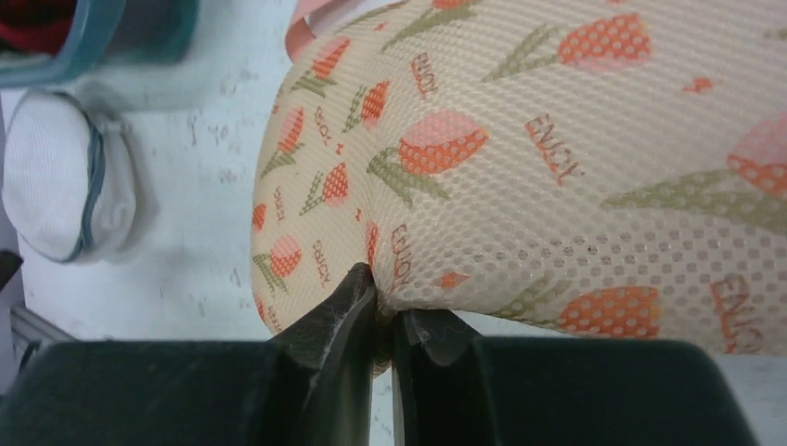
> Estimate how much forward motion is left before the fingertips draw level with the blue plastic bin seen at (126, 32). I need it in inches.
7.1 inches.
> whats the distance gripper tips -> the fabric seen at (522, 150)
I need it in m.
0.070 meters.
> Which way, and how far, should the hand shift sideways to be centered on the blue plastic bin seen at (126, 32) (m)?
0.169 meters to the left.
